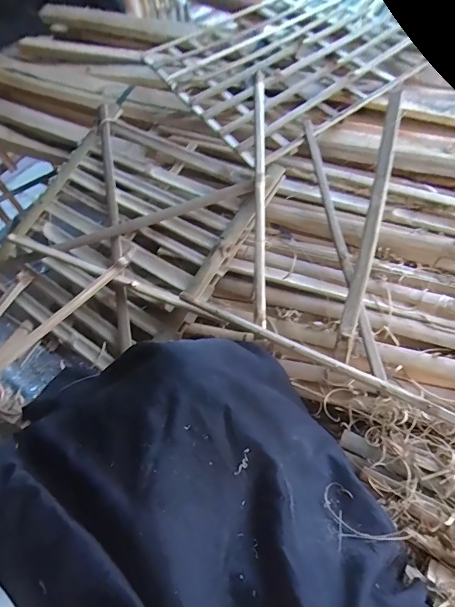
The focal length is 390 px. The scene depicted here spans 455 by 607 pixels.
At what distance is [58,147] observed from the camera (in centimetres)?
124.9

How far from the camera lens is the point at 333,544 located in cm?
42.1

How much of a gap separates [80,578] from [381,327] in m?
0.50

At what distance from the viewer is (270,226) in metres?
0.73

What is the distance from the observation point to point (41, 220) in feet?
2.87

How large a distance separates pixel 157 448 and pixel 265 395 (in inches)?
6.13

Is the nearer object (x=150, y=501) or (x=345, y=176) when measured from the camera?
(x=150, y=501)

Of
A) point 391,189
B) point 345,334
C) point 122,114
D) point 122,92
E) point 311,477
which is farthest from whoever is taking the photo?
point 122,92

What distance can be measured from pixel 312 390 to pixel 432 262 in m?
0.29

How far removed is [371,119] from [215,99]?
0.37 m

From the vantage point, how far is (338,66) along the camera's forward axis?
0.92m

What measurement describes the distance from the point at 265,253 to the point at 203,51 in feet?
2.38

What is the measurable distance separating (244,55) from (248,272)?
704mm

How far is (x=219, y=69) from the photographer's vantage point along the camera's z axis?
994 mm

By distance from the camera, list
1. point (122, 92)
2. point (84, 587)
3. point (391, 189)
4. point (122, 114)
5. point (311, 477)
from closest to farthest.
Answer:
point (84, 587), point (311, 477), point (391, 189), point (122, 114), point (122, 92)

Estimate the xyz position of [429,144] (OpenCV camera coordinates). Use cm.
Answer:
(38.8, -30.6, 74.4)

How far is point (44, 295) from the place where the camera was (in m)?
0.84

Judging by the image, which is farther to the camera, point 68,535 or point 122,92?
point 122,92

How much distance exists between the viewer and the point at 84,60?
1320 mm

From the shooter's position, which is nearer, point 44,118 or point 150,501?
point 150,501

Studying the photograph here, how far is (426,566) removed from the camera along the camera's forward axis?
0.47 meters

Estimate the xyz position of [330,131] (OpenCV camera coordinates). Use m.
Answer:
(0.213, -0.354, 0.797)

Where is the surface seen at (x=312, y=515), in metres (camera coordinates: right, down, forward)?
(0.096, 0.240, 0.438)
